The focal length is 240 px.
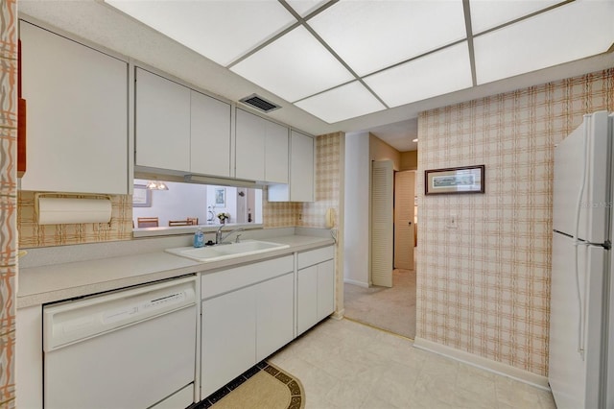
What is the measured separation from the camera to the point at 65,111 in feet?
4.29

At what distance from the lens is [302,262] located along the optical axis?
243 centimetres

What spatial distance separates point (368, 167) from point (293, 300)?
2.64 metres

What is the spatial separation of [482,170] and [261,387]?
2509 mm

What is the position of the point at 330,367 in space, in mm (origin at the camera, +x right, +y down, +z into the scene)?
(199, 1377, 2023)

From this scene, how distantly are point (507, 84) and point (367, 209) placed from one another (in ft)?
8.25

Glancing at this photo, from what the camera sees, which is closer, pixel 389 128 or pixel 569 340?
pixel 569 340

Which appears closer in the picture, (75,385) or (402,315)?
(75,385)

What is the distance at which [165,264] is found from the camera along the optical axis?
1512 mm

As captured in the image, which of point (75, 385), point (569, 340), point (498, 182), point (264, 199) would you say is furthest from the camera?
point (264, 199)

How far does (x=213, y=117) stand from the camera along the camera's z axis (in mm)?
1982

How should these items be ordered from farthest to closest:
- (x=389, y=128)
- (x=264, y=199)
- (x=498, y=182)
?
1. (x=389, y=128)
2. (x=264, y=199)
3. (x=498, y=182)

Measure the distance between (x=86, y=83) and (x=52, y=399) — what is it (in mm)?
1595

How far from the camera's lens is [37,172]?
1.24 meters

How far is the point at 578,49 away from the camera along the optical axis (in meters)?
1.43

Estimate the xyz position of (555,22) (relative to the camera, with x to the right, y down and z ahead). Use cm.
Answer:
(128, -94, 123)

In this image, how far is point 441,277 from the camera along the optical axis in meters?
2.27

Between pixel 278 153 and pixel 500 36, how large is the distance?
1915mm

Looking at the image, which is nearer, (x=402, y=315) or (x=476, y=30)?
(x=476, y=30)

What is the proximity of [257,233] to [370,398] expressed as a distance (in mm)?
1775

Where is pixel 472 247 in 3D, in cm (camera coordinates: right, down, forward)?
(147, 38, 212)

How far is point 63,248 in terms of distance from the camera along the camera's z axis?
1485mm

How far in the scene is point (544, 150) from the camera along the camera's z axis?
6.07 ft
